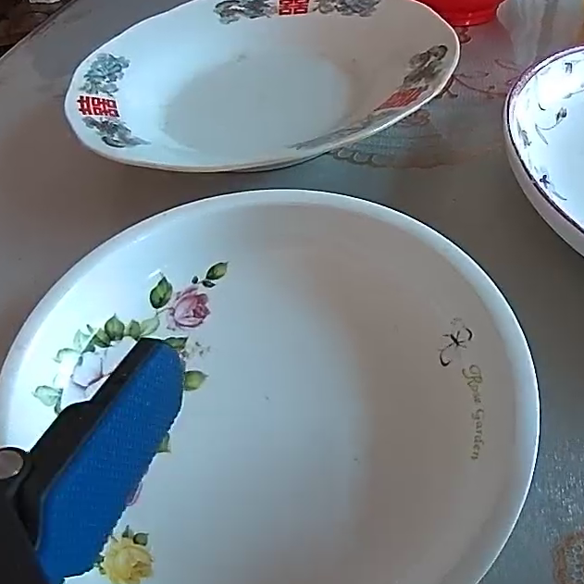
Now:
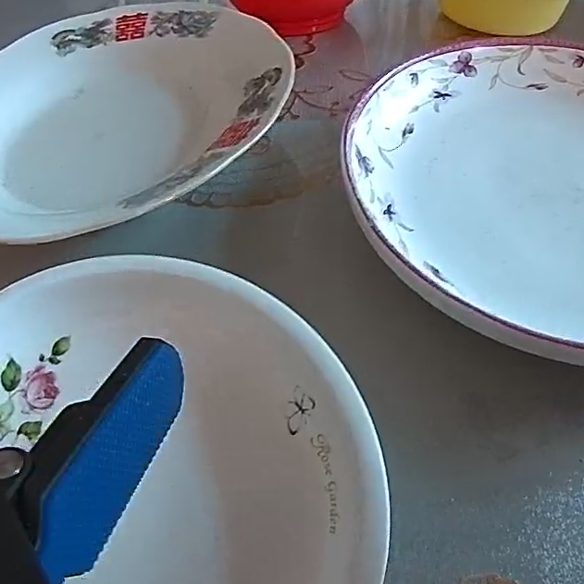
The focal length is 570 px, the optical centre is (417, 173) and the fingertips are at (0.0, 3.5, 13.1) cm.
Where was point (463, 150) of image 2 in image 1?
out of view
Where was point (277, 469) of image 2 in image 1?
[425, 395]
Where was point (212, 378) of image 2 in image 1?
[371, 307]
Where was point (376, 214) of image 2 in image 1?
[535, 179]
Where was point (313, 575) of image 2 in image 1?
[450, 499]
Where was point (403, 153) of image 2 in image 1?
[557, 133]
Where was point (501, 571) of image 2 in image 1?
out of view
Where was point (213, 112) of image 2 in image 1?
[378, 81]
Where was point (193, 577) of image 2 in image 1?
[326, 492]
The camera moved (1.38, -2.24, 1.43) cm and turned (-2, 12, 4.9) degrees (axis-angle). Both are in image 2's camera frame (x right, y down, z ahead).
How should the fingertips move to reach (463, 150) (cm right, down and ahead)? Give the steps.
Same point in image 1: out of view, so can't triangulate
Depth ~ 26.2 cm
Right of the camera = (x - centre x) * depth / focal length = (463 - 417) * 26.2 / 570 = 2.1 cm
Down from the camera = (y - centre y) * depth / focal length = (150 - 173) * 26.2 / 570 = -1.1 cm
From the fingertips = (right, down, depth) - fingertips = (2.1, -1.1, 26.2) - (0.0, 3.5, 13.1) = (2.1, -4.6, 13.1) cm
Is that point where the fingertips would close? no
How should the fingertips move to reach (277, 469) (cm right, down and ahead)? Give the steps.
Same point in image 1: (425, 395)
Lens distortion: too large to triangulate
Depth ~ 13.8 cm
Right of the camera ~ -3.8 cm
Down from the camera ~ 8.1 cm
From the fingertips = (right, down, depth) - fingertips = (-3.8, 8.1, 13.8) - (0.0, 3.5, 13.1) = (-3.8, 4.6, 0.7) cm
Is that point where the fingertips would close? no
